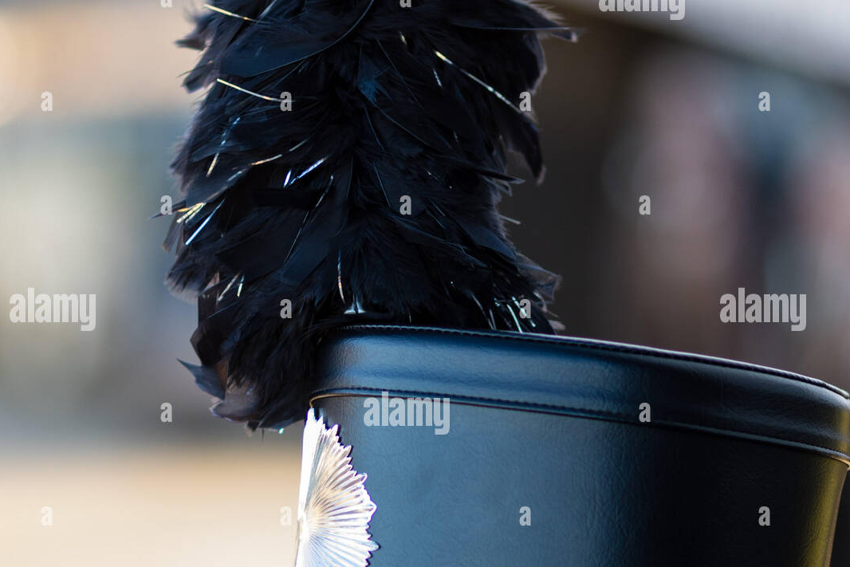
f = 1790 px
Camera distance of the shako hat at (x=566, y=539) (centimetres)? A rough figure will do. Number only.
72
